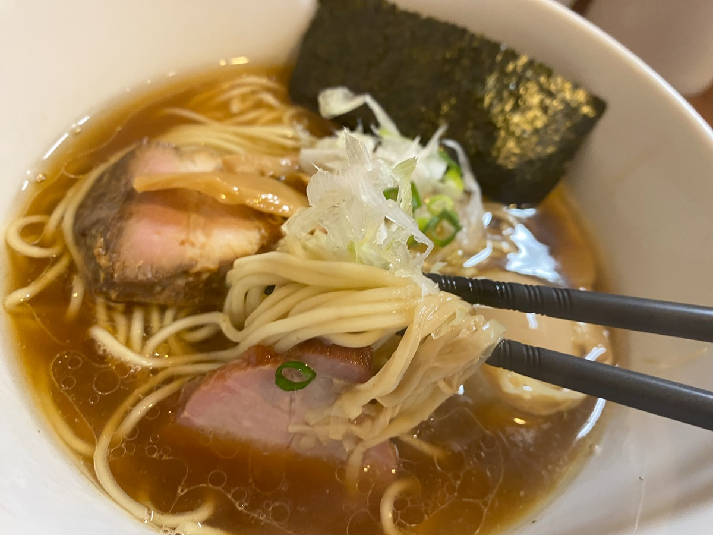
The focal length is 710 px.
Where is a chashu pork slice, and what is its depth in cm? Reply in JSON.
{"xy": [277, 408], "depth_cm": 18.6}
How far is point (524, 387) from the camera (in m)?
0.209
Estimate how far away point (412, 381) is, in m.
0.172
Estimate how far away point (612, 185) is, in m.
0.232
